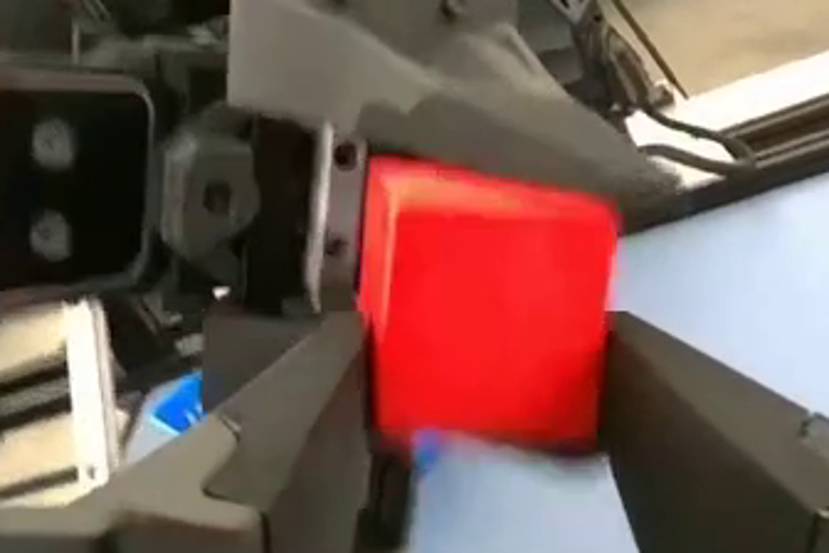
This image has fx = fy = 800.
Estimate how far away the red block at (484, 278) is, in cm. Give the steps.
True size ≈ 3.1 cm
Edge pixels: (468, 432), (495, 179)
Size in pixels = √((495 - 468)² + (432 - 179)²) = 254 px
Depth = focal length · true size / size in pixels = 800 · 3.1 / 254 = 9.8 cm
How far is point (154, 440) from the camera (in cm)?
53.3
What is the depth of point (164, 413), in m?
0.452
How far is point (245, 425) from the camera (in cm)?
7.1
